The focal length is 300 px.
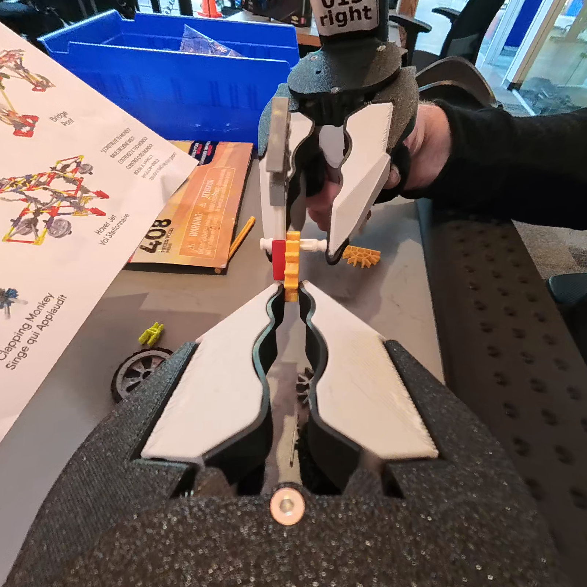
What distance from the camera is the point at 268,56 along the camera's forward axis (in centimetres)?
51.7

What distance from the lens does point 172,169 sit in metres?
0.16

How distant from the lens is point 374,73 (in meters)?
0.19

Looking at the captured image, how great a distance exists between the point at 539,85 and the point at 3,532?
4845 millimetres

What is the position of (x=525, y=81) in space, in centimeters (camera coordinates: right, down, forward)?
(256.4, -229.6, 347.7)

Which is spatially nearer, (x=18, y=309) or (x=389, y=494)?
(x=389, y=494)

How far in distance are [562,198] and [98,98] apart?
39.1 cm

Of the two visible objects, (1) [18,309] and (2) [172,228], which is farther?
(2) [172,228]

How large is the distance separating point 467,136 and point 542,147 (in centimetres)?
7.3

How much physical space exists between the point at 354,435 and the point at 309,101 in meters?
0.21

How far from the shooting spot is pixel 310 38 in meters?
1.32

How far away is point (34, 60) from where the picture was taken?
0.15 m

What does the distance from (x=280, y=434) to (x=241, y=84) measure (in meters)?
0.39

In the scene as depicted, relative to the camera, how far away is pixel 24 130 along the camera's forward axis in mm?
126

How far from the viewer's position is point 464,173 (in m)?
0.29

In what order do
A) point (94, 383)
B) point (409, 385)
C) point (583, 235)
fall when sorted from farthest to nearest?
point (583, 235) → point (94, 383) → point (409, 385)

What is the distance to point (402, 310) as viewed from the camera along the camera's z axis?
25.4 centimetres

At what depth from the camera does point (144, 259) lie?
0.27 meters

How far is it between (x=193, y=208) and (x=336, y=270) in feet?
0.52

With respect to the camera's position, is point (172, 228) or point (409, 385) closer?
point (409, 385)

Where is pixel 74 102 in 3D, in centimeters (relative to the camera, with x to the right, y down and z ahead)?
(-10.3, -8.8, 14.8)

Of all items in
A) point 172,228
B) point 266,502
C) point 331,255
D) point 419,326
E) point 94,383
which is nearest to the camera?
point 266,502

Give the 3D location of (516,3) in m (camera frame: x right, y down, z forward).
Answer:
(2.442, -3.131, 3.523)
